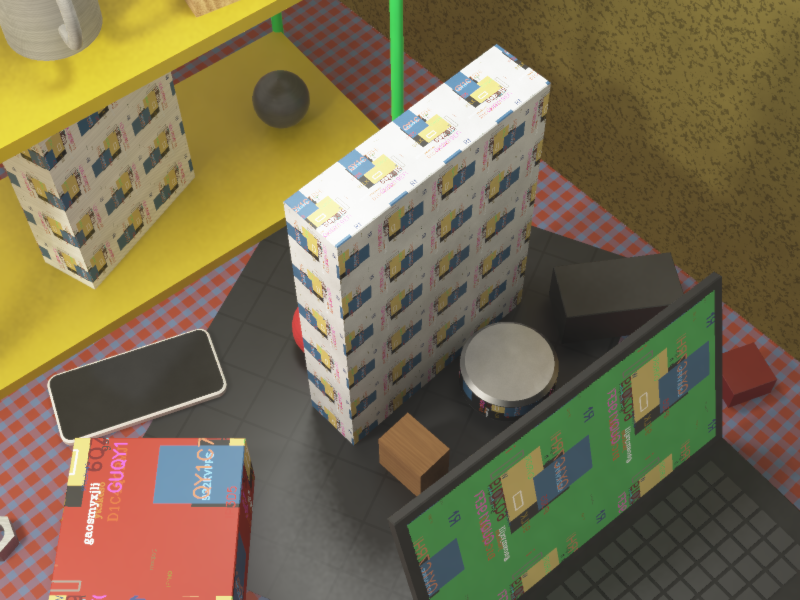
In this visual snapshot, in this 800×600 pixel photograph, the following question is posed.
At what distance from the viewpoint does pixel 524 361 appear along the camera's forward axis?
107.6 centimetres

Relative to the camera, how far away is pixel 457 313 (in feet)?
3.45

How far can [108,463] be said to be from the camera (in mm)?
984

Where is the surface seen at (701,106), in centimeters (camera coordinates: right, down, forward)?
(32.3, -20.7, 134.0)

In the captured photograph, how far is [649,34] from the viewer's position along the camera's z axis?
4.380 feet

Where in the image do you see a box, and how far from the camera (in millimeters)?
(417, 240), 906 millimeters

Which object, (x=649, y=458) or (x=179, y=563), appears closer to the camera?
(x=179, y=563)

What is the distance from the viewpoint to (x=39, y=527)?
40.74 inches

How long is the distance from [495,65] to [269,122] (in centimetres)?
36.7

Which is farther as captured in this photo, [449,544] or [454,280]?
[454,280]

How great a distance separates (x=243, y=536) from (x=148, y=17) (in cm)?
41.0

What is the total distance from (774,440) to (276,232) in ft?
1.61

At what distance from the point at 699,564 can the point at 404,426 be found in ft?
0.85

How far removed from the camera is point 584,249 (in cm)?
118.2

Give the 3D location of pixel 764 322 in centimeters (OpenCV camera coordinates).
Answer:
(43.3, 2.7, 148.8)

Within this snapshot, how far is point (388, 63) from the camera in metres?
1.31

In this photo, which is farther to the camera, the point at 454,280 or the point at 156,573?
the point at 454,280

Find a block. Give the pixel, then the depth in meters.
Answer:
(745, 375), 1.079 meters

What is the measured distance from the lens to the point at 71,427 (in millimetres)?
1075
